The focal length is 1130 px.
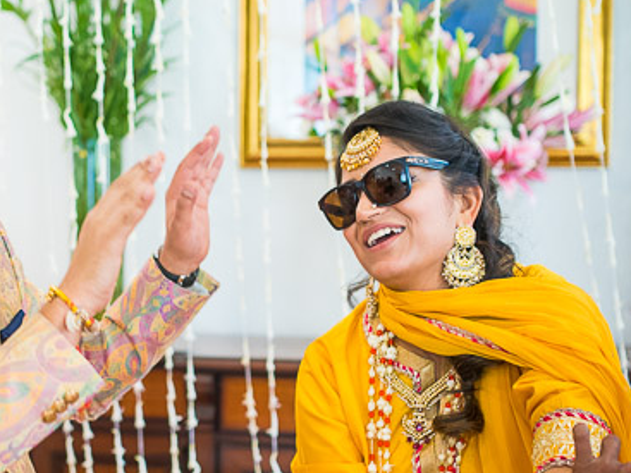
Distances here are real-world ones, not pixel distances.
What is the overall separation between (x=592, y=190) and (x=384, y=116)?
85.9 inches

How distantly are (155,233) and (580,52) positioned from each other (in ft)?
5.06

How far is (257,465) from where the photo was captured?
3107 mm

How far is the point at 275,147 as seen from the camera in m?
3.90

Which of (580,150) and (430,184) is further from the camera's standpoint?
(580,150)

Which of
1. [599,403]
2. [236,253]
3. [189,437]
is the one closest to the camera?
[599,403]

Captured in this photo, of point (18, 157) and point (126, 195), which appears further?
point (18, 157)

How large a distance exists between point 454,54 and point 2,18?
64.9 inches

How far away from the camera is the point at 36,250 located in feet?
13.3

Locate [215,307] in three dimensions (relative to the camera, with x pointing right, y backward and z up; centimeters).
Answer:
(-36, -406, -25)

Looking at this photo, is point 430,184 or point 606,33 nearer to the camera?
point 430,184

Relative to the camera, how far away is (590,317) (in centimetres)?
176

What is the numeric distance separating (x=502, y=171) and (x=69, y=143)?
150 centimetres

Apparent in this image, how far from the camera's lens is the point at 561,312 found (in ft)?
5.68

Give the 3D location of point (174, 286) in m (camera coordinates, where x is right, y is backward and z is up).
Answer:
(-0.21, -1.65, -0.07)

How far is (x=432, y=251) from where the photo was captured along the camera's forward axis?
182cm

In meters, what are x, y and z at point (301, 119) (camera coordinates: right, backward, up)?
(-0.05, -3.90, 0.40)

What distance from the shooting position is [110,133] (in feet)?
11.9

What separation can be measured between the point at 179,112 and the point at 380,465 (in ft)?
8.01

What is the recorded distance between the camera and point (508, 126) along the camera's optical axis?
3.45 m

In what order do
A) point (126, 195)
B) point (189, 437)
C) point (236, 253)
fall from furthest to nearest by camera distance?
point (236, 253), point (189, 437), point (126, 195)

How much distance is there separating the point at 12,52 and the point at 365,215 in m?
2.60

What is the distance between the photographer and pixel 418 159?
1817mm
